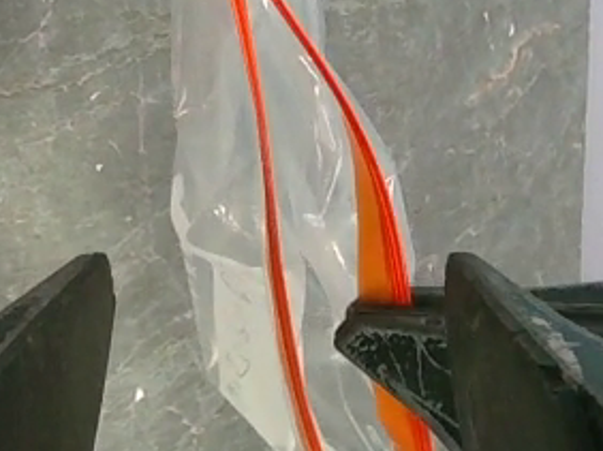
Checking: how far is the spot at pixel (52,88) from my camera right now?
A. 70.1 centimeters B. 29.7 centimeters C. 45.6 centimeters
B.
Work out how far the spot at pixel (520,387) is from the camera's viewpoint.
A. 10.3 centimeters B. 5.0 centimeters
A.
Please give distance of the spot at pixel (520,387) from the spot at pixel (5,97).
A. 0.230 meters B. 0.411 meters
A.
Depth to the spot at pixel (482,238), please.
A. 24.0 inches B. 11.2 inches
A.
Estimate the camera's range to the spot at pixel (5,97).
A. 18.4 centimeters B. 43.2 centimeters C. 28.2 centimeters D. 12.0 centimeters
C.
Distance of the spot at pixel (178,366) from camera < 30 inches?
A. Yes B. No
A.
